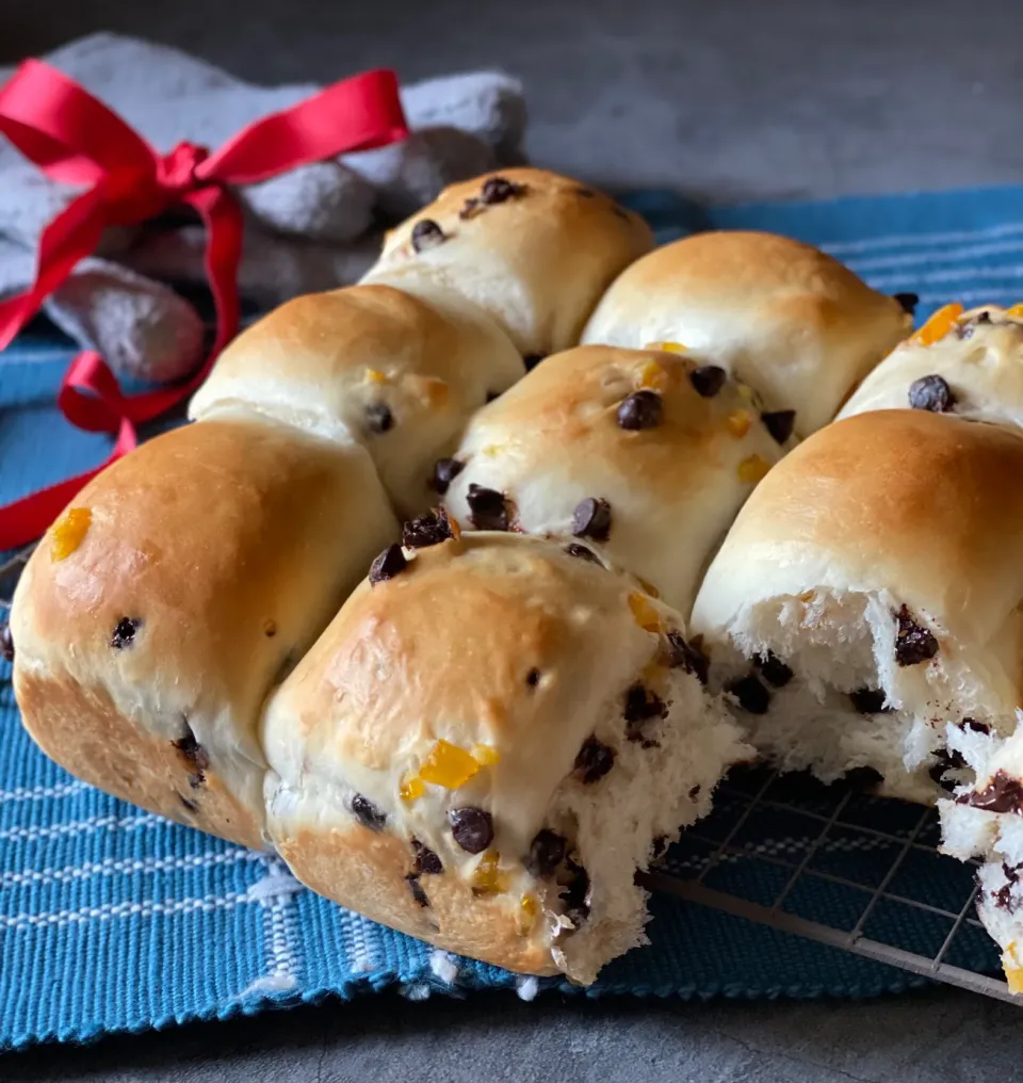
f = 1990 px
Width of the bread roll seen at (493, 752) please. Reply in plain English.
Best guess: 0.077 meters.
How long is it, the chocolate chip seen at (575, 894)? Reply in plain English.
I make the chocolate chip seen at (575, 894) about 0.010 meters.
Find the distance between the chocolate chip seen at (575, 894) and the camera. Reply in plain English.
The depth is 0.320 meters.
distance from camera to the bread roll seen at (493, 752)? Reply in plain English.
It's roughly 0.310 meters from the lens.
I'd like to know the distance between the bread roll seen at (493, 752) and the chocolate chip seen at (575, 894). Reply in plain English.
About 0.029 meters apart.
